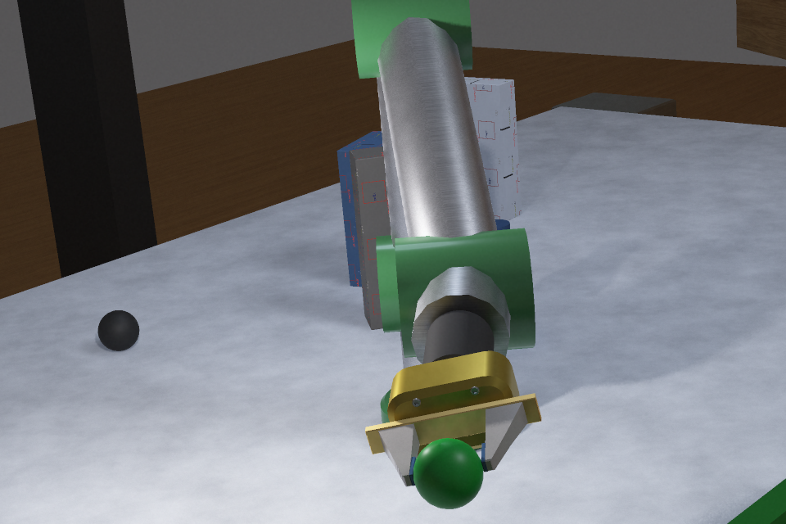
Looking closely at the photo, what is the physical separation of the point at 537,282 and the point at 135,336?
1.460ft

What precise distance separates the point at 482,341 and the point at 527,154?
1.339 m

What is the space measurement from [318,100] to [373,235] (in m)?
4.944

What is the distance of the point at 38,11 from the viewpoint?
9.362 ft

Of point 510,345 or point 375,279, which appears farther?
point 375,279

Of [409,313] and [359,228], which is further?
[359,228]

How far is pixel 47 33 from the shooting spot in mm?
2854

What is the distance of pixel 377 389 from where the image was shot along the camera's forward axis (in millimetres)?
1383

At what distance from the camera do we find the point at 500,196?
1874 millimetres

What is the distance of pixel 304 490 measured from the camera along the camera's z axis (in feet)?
3.916

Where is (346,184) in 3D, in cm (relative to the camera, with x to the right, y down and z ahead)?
(-5.2, -8.6, 164.2)

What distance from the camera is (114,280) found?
5.837 ft

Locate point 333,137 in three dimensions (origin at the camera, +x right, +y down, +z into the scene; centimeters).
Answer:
(-22.8, -47.7, 565.9)

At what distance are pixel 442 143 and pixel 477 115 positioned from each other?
2.746 feet

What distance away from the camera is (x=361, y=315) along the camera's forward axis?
1.584 m

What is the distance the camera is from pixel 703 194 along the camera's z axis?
192.2 centimetres

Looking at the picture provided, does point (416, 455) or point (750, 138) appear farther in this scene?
point (750, 138)
